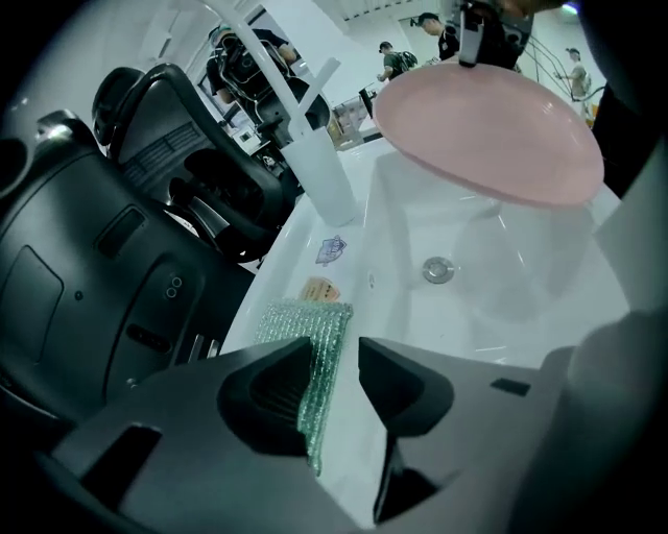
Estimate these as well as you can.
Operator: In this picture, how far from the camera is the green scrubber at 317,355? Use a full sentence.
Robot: Seen from the camera, the green scrubber at 317,355 lies at a depth of 10.9 centimetres.
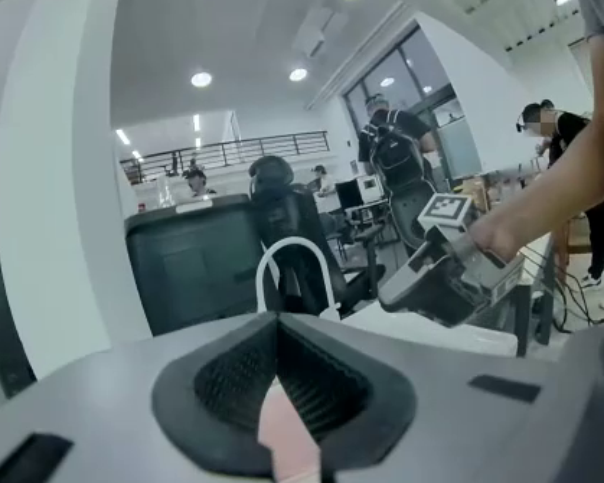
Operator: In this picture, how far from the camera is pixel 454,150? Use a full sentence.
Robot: Seen from the camera, pixel 454,150 lies at a depth of 384.3 centimetres.
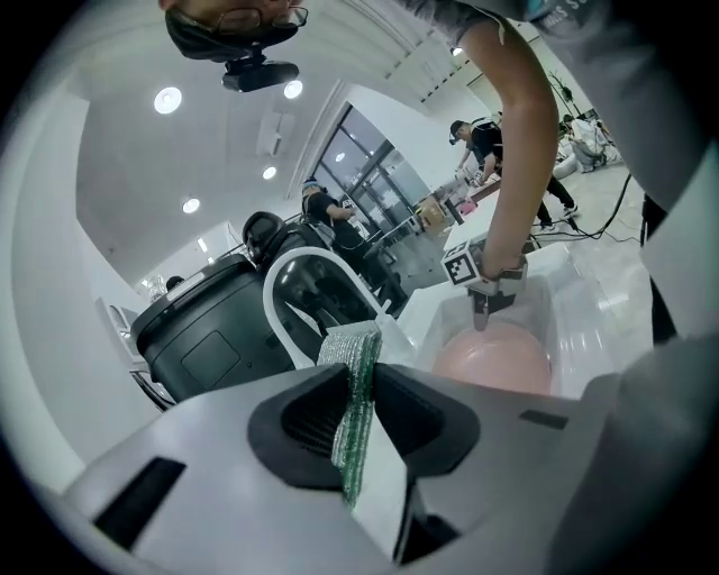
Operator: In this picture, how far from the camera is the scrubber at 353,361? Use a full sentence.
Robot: Seen from the camera, the scrubber at 353,361 lies at a depth of 10.0 centimetres.
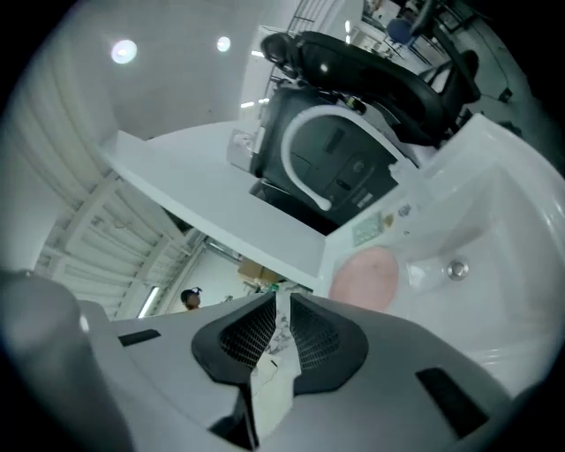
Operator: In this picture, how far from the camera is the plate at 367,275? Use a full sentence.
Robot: Seen from the camera, the plate at 367,275 lies at a depth of 32.8 centimetres.
